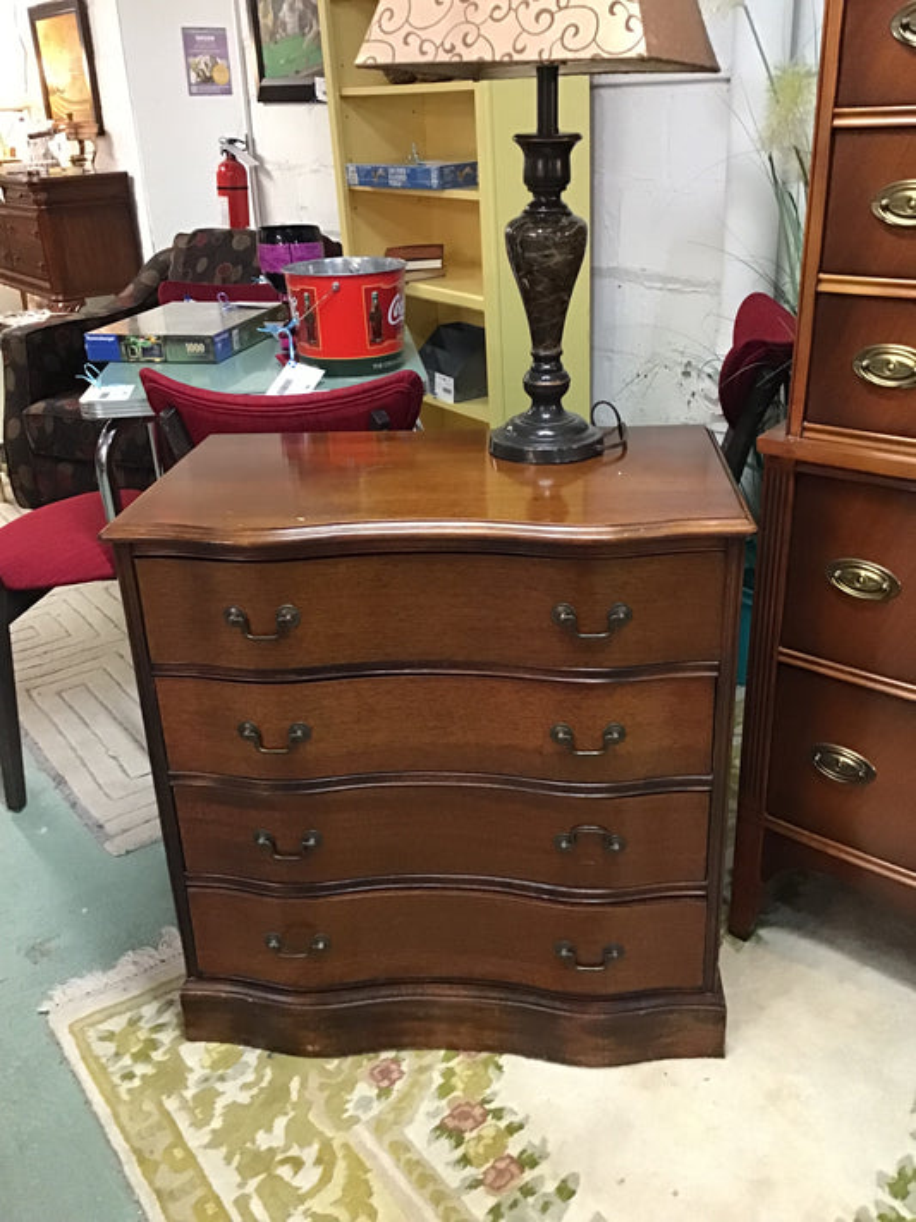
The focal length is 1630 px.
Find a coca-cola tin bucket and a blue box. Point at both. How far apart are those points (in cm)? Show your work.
Coca-cola tin bucket: pixel (349, 313), depth ≈ 300.6 cm
Blue box: pixel (415, 176), depth ≈ 365.4 cm
Offset in the image plane ≈ 43.8 cm
Depth offset = 365.4 − 300.6 = 64.8 cm
Distance = √(offset in the image plane² + depth offset²) = √(43.8² + 64.8²) = 78.2 cm
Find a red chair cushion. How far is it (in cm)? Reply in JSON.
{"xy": [287, 406], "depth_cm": 273.4}
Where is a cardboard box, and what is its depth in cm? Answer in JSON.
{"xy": [184, 332], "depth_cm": 314.1}
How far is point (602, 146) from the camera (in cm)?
354.8
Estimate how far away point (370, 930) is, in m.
2.611
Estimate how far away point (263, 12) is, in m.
4.719
